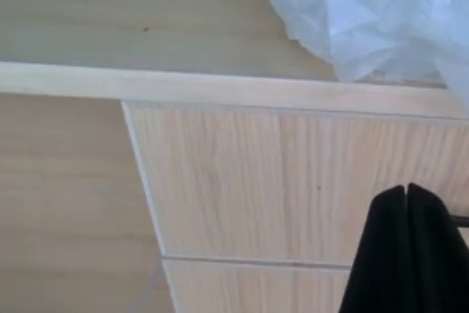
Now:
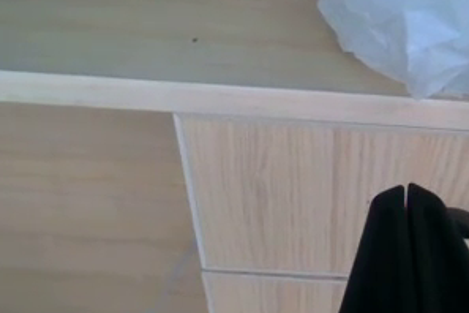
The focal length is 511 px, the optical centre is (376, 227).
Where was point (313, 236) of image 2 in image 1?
[268, 222]
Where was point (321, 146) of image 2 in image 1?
[268, 132]
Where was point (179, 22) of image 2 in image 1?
[133, 13]
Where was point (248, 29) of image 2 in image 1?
[201, 19]
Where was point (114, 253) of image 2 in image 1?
[100, 249]
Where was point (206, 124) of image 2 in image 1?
[154, 111]
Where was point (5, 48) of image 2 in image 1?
out of view
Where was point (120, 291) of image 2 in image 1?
[107, 287]
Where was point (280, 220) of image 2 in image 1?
[234, 206]
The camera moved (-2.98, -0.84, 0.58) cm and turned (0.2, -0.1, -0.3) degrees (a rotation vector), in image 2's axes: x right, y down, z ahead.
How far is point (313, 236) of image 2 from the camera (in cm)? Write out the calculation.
Same point in image 1: (268, 222)
Lens distortion: small
Corrected for the turn = (268, 222) rotated by (-0.2, 0.1, 0.3) degrees = (269, 223)
Parallax in x = 269 - 313 = -44 px
Pixels from centre = 269 - 376 = -107 px
Depth = (focal length * move right - pixels from centre * move ahead) / parallax = (511 * (-2.98) - (-107) * 0.58) / (-44) = (-1522.78 - (-62.06)) / (-44) = -1460.72 / (-44) = 33.2 cm
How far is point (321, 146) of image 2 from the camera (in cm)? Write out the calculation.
Same point in image 1: (268, 132)
Lens distortion: small
Corrected for the turn = (268, 132) rotated by (-0.2, 0.1, 0.3) degrees = (269, 133)
Parallax in x = 269 - 321 = -52 px
Pixels from centre = 269 - 376 = -107 px
Depth = (focal length * move right - pixels from centre * move ahead) / parallax = (511 * (-2.98) - (-107) * 0.58) / (-52) = (-1522.78 - (-62.06)) / (-52) = -1460.72 / (-52) = 28.1 cm
